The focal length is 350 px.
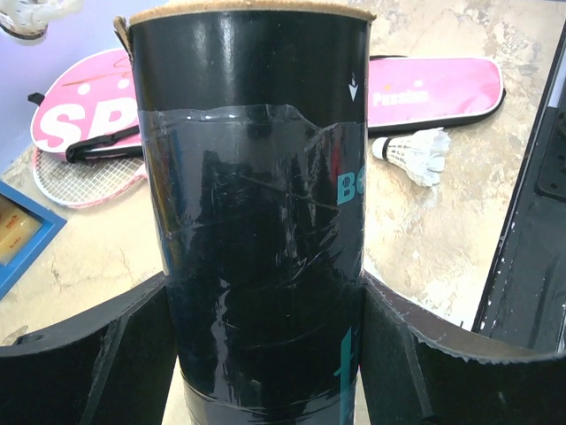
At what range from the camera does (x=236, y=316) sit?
0.089 metres

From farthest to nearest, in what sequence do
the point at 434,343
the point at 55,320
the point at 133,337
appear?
the point at 55,320, the point at 133,337, the point at 434,343

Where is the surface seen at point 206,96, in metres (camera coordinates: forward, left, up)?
(0.074, 0.018, 0.026)

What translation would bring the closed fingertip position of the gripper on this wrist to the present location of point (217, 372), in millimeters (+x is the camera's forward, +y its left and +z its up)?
(-51, 12, -20)

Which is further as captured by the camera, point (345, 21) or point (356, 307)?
point (356, 307)

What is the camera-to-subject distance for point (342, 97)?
82 millimetres

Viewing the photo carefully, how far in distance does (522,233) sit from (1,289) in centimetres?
62.1

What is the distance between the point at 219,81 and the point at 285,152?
0.80 inches

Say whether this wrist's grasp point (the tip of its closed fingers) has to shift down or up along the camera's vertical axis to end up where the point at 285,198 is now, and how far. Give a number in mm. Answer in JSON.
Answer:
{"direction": "up", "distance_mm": 28}

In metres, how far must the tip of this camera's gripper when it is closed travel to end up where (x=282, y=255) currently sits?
0.065

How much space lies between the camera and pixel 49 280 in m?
0.441

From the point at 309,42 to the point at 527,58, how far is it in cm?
53.6

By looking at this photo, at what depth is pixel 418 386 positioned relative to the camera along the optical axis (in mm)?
73

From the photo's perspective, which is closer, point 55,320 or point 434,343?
point 434,343

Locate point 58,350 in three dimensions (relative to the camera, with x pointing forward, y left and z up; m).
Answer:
(0.063, 0.042, -0.025)

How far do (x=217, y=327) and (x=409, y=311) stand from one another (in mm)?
53

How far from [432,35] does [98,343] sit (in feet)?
1.954

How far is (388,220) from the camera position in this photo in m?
0.393

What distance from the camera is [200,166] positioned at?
0.079 meters

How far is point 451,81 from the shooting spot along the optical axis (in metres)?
0.438

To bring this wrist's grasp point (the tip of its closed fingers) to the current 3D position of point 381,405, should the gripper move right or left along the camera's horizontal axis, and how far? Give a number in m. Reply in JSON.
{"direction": "right", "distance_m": 0.035}

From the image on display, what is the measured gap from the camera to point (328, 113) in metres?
0.080

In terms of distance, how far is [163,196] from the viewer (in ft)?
0.287

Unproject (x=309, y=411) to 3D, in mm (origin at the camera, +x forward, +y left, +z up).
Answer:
(103, -6, -59)

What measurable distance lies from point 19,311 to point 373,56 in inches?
22.80

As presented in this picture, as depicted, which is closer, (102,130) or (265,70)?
(265,70)

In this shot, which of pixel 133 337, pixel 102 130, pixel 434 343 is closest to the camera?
pixel 434 343
